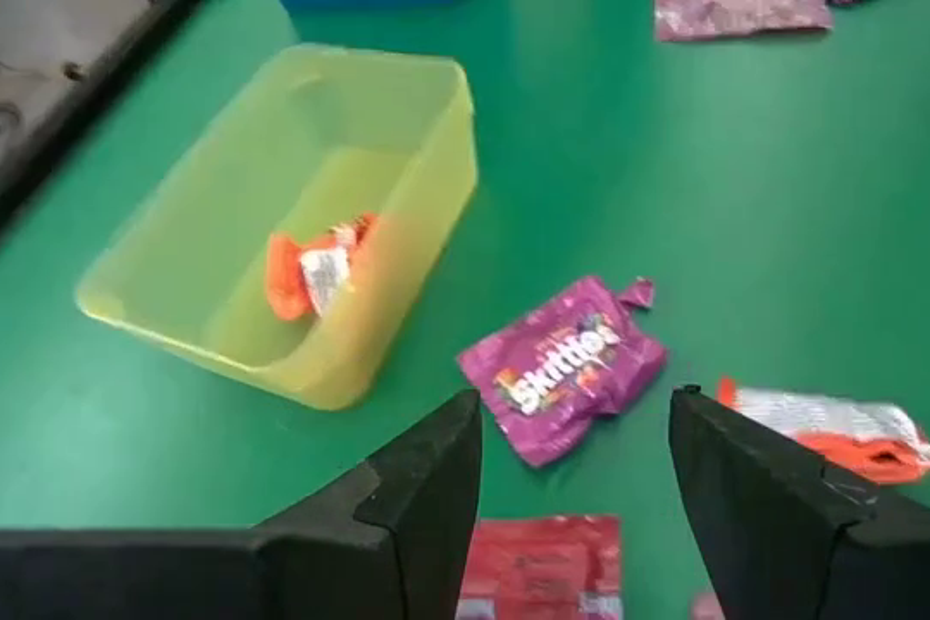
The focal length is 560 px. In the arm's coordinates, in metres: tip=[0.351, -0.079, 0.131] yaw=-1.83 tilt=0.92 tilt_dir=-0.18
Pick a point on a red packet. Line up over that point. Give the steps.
Red packet: at (548, 560)
Going straight down, the gripper lands at: (591, 540)
Gap right in the image ≈ -0.017 m
Gap up in the image ≈ -0.007 m
Image right, in the arm's axes = (cos(yaw), sin(yaw)) = (cos(-1.83), sin(-1.83)) = (-0.256, -0.967)
Image up, in the arm's axes = (-sin(yaw), cos(yaw)) = (0.967, -0.256)
Move = gap right × image right + gap up × image up = -0.017 × (-0.256, -0.967) + (-0.007) × (0.967, -0.256) = (-0.002, 0.018) m
Goal = tip + move = (0.351, -0.079) + (-0.002, 0.018) = (0.349, -0.061) m
Distance to move = √((-0.002)² + 0.018²) = 0.018 m
Lined up already (within 0.02 m)? 0.018 < 0.02, so yes
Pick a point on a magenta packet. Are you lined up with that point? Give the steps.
Magenta packet: at (565, 365)
Going straight down, the gripper lands at: (591, 540)
Gap right in the image ≈ -0.007 m
Gap up in the image ≈ 0.073 m
Image right, in the arm's axes = (cos(yaw), sin(yaw)) = (cos(-1.83), sin(-1.83)) = (-0.256, -0.967)
Image up, in the arm's axes = (-sin(yaw), cos(yaw)) = (0.967, -0.256)
Move = gap right × image right + gap up × image up = -0.007 × (-0.256, -0.967) + 0.073 × (0.967, -0.256) = (0.072, -0.012) m
Goal = tip + move = (0.351, -0.079) + (0.072, -0.012) = (0.423, -0.091) m
Distance to move = √(0.072² + (-0.012)²) = 0.073 m
Lined up (within 0.02 m)? 0.073 ≥ 0.02, so no
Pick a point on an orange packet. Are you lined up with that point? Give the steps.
Orange packet: at (317, 266)
Going straight down, the gripper lands at: (591, 540)
Gap right in the image ≈ -0.125 m
Gap up in the image ≈ 0.124 m
Image right, in the arm's axes = (cos(yaw), sin(yaw)) = (cos(-1.83), sin(-1.83)) = (-0.256, -0.967)
Image up, in the arm's axes = (-sin(yaw), cos(yaw)) = (0.967, -0.256)
Move = gap right × image right + gap up × image up = -0.125 × (-0.256, -0.967) + 0.124 × (0.967, -0.256) = (0.152, 0.089) m
Goal = tip + move = (0.351, -0.079) + (0.152, 0.089) = (0.503, 0.010) m
Distance to move = √(0.152² + 0.089²) = 0.176 m
Lined up (within 0.02 m)? 0.176 ≥ 0.02, so no
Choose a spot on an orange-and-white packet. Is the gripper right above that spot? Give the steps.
Orange-and-white packet: at (832, 427)
Going straight down, the gripper lands at: (591, 540)
Gap right in the image ≈ 0.095 m
Gap up in the image ≈ 0.035 m
Image right, in the arm's axes = (cos(yaw), sin(yaw)) = (cos(-1.83), sin(-1.83)) = (-0.256, -0.967)
Image up, in the arm's axes = (-sin(yaw), cos(yaw)) = (0.967, -0.256)
Move = gap right × image right + gap up × image up = 0.095 × (-0.256, -0.967) + 0.035 × (0.967, -0.256) = (0.010, -0.101) m
Goal = tip + move = (0.351, -0.079) + (0.010, -0.101) = (0.361, -0.180) m
Distance to move = √(0.010² + (-0.101)²) = 0.101 m
Lined up (within 0.02 m)? 0.101 ≥ 0.02, so no
